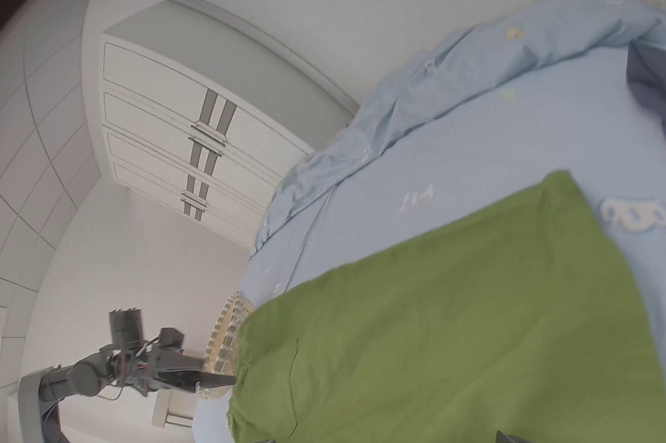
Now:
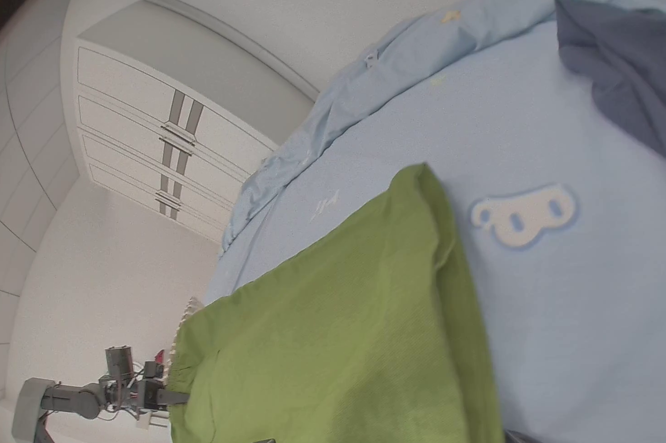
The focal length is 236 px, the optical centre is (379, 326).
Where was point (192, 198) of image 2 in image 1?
[218, 199]
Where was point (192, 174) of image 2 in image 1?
[221, 175]
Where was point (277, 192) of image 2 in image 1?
[328, 190]
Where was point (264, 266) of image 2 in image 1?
[336, 257]
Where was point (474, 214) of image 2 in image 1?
[603, 211]
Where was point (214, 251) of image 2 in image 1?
[238, 254]
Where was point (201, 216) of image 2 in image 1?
[226, 219]
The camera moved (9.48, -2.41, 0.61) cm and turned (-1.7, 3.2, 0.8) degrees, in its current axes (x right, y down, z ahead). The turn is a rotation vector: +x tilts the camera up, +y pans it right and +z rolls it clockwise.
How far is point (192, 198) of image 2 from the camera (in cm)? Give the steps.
Same point in image 1: (218, 199)
Lens distortion: too large to triangulate
Depth ≈ 137.8 cm
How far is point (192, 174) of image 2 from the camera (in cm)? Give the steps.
Same point in image 1: (221, 175)
Lens distortion: too large to triangulate
Depth ≈ 113.6 cm
